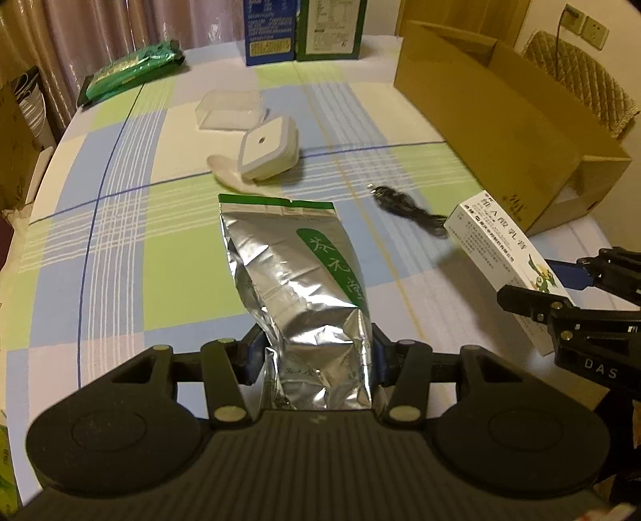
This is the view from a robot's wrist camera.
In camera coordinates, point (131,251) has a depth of 24.6 centimeters.
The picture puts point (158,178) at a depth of 29.7 centimeters.
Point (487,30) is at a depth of 61.8 centimeters.
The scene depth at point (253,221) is 14.8 centimeters.
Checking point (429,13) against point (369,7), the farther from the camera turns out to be point (369,7).
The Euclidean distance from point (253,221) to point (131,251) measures 17.6 centimeters.
